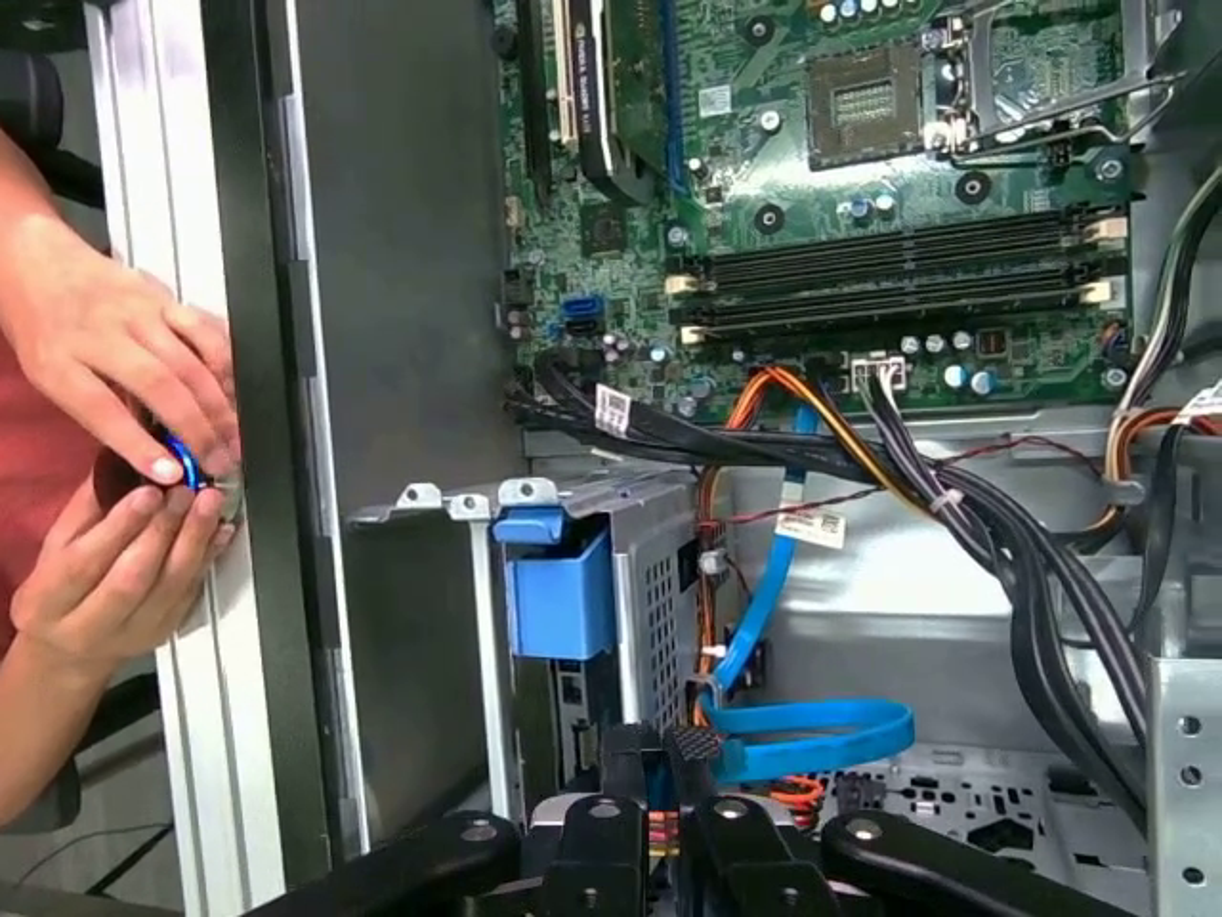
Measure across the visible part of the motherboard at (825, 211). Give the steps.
Physical span ≈ 24.2 cm
Edges: (505, 211), (1127, 211)
Apparent span = 1127 − 505 = 622 px
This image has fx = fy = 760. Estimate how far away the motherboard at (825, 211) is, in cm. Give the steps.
Depth = focal length × physical span / apparent span = 760 × 24.2 / 622 = 29.6 cm
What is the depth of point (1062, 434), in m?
0.279
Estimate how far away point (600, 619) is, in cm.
20.2
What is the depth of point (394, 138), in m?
0.259
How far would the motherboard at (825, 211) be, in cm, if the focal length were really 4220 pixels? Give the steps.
Depth = focal length × physical span / apparent span = 4220 × 24.2 / 622 = 164.2 cm
